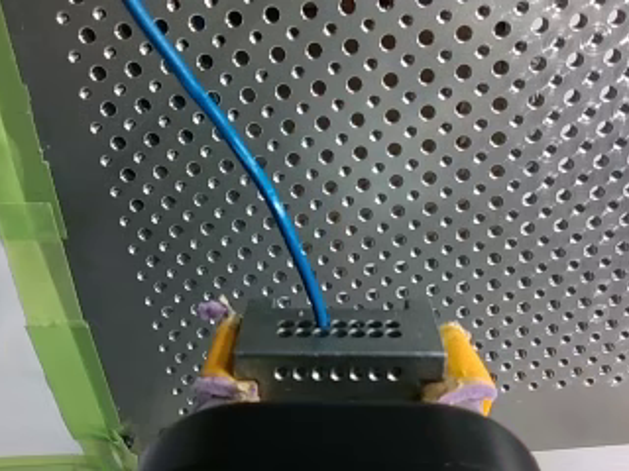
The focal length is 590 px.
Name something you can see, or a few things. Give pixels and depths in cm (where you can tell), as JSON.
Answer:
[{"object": "blue cable", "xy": [307, 283]}, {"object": "black connector", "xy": [337, 366]}, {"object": "perforated tabletop", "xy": [521, 148], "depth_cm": 34.6}]

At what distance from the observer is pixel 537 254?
0.377 m

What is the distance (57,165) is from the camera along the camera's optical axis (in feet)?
1.185

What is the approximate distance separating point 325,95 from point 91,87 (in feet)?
0.429

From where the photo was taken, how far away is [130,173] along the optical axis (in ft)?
1.190

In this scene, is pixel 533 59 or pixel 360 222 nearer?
pixel 533 59

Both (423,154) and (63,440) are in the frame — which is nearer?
(423,154)

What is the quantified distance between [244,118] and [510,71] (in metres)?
0.151

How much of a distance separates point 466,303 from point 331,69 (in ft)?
0.587

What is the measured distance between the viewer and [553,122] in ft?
1.109

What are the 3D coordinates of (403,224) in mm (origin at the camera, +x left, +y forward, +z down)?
(-56, 370, -7)

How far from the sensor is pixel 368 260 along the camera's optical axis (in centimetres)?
38.3

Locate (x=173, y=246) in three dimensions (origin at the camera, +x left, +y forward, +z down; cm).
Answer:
(9.0, 38.4, 0.7)

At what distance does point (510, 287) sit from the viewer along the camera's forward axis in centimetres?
38.9

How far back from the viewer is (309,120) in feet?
1.124

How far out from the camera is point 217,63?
33.0 centimetres

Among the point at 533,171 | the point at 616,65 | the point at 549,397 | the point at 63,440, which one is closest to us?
the point at 616,65

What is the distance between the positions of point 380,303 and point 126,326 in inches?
6.96
